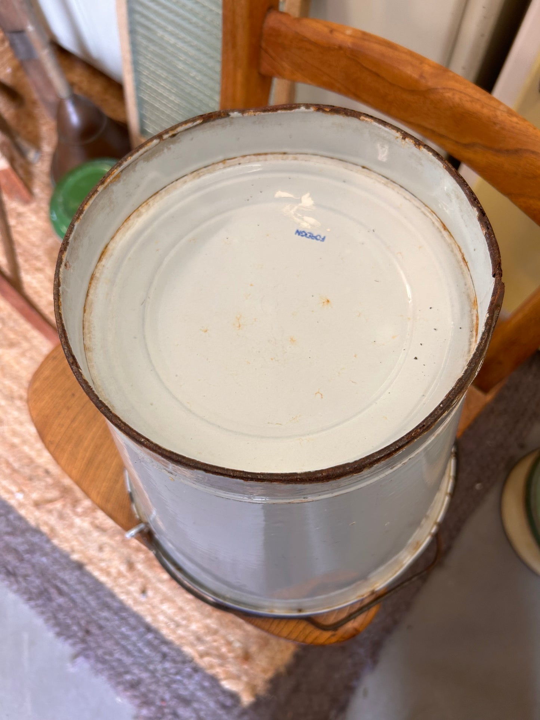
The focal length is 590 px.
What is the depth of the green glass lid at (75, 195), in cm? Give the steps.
Edge pixels: (113, 158), (58, 236)
Real size ≈ 19.4 cm
Size in the image = √((113 - 58)² + (236 - 158)²) = 95 px
Depth = focal length × real size / size in the image = 590 × 19.4 / 95 = 120.5 cm
